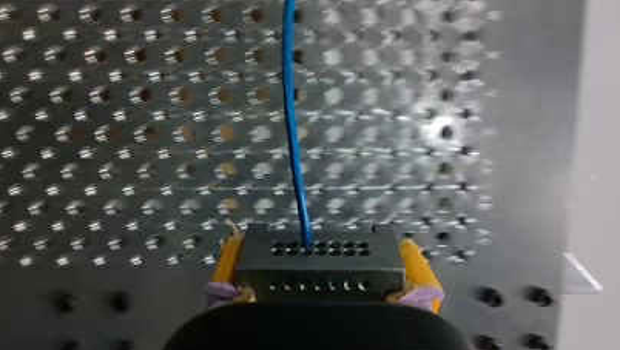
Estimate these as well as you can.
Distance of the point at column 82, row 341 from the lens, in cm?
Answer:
Maybe 26.5 centimetres.
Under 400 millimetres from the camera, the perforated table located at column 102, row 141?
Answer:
Yes
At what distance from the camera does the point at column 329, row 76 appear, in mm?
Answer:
243 millimetres or so.
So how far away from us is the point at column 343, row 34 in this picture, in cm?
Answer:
The camera is 24.0 centimetres from the point at column 343, row 34.
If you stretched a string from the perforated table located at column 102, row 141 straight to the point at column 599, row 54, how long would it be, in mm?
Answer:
Somewhere around 267 millimetres.
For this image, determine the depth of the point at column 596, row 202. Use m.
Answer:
About 0.264 metres.
